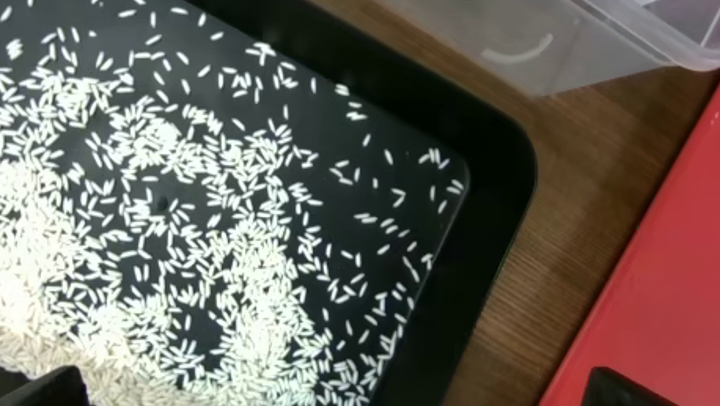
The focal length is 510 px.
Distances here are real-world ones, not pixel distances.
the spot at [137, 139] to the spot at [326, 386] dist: 135 mm
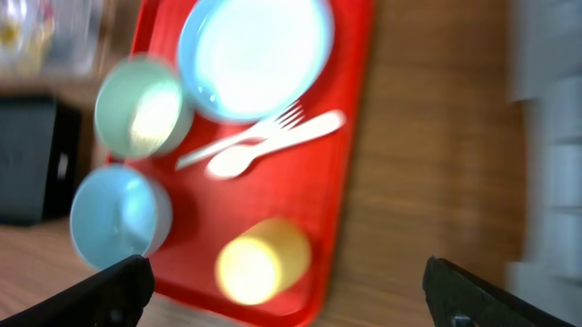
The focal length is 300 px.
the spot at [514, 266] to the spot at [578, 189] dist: 96 mm
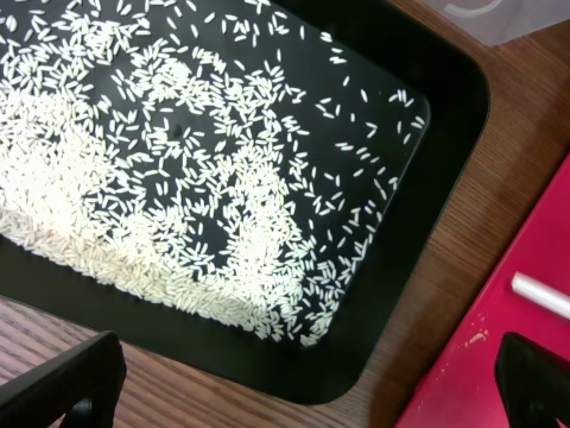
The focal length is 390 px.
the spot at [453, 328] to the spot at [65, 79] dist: 257 mm
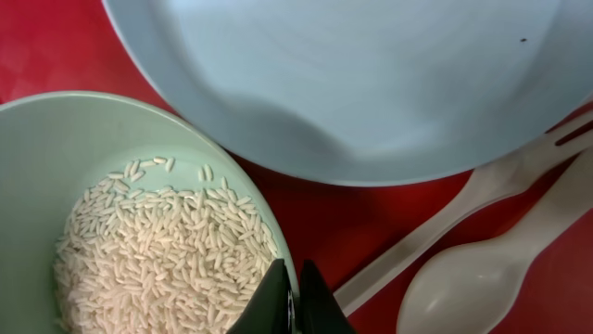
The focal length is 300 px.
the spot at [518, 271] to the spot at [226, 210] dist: 110 mm
